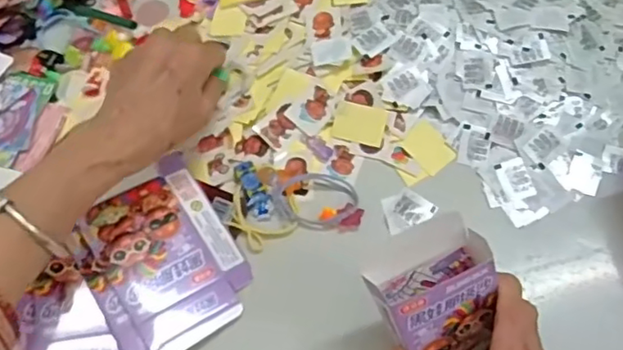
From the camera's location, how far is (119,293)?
42.2 cm

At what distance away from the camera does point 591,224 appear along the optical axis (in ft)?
1.387

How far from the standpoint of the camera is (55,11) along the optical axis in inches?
22.42

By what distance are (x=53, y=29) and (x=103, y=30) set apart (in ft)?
0.157

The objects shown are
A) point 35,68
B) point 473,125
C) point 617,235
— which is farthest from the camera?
point 35,68

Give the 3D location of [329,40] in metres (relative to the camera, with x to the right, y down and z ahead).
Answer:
(0.018, -0.111, 0.496)

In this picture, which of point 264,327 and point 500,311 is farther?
point 264,327

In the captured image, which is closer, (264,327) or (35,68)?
(264,327)

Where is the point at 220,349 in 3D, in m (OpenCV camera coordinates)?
(-0.059, 0.119, 0.424)

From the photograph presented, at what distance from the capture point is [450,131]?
1.529 feet

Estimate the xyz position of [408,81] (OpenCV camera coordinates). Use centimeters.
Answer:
(8.1, -7.6, 47.6)

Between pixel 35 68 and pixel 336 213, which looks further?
pixel 35 68

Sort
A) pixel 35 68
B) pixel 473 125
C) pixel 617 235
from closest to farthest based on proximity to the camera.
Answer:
pixel 617 235 < pixel 473 125 < pixel 35 68

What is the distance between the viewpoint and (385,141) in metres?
0.473

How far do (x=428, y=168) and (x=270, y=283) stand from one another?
0.146 meters

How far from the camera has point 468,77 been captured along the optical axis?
465mm

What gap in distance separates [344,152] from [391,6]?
135 millimetres

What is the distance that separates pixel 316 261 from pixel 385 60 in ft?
0.564

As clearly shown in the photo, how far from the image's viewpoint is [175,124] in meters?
0.412

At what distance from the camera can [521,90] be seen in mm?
454

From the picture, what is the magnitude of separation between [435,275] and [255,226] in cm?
15.7

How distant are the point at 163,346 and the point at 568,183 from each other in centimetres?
31.2

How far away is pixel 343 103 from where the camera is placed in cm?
48.1
